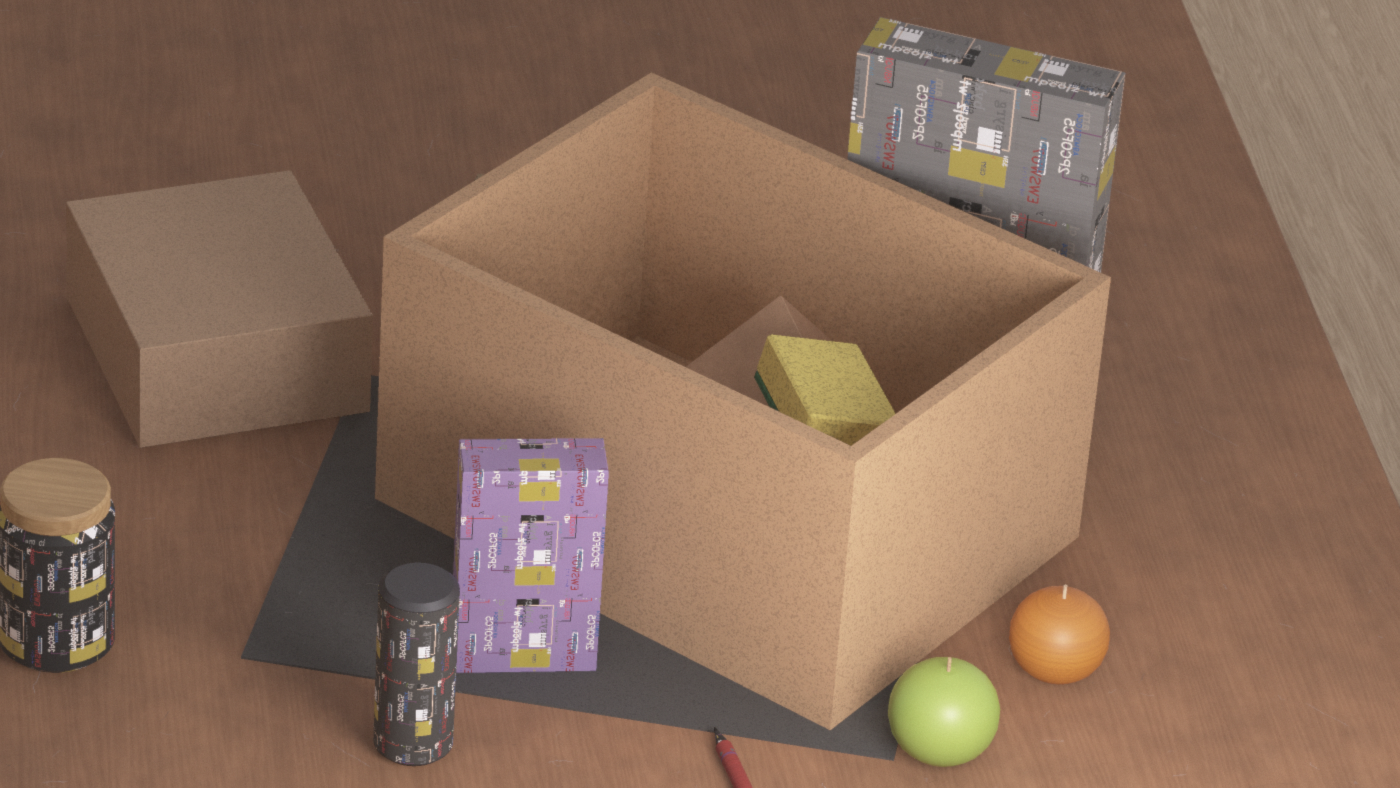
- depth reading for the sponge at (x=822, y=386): 3.60 meters
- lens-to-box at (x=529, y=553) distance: 3.57 meters
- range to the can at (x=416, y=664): 3.49 meters
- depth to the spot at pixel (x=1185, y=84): 4.34 meters
